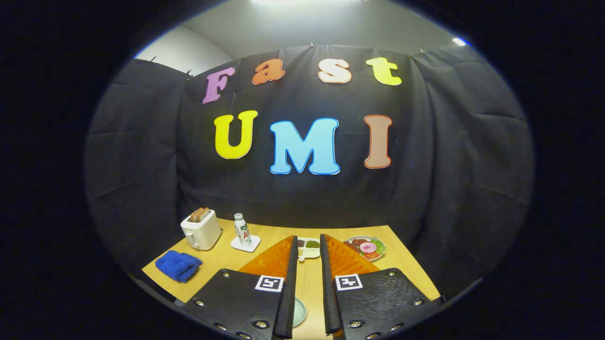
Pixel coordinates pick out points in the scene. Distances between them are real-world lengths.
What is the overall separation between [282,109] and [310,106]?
0.517 ft

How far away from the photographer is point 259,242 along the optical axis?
0.686 metres

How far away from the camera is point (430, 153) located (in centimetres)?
68.0

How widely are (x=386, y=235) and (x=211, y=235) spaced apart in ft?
2.993

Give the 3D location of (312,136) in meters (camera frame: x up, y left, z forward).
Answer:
(0.231, -0.031, 0.767)

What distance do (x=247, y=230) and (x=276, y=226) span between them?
26.5 centimetres

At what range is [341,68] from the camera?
0.692 m

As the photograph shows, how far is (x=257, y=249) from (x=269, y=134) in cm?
68.2

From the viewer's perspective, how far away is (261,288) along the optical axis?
0.055 metres

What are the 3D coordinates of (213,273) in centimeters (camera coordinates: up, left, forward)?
(-44.7, 37.3, 41.2)

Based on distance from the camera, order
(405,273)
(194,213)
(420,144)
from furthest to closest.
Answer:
(420,144)
(194,213)
(405,273)

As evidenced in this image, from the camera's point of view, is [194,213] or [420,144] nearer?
[194,213]

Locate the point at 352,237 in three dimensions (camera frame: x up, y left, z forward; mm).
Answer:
(-351, -230, 689)

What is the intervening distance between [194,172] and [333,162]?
96.7 cm

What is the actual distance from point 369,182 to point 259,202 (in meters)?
0.634

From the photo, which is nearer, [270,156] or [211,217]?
[211,217]

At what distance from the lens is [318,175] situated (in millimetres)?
795

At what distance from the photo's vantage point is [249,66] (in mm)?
766

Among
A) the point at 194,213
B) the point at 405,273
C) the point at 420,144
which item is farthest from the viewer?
the point at 420,144

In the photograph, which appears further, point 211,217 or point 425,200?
point 425,200

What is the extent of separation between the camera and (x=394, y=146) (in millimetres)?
717

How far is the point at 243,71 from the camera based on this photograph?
775mm

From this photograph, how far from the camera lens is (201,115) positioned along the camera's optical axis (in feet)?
2.804
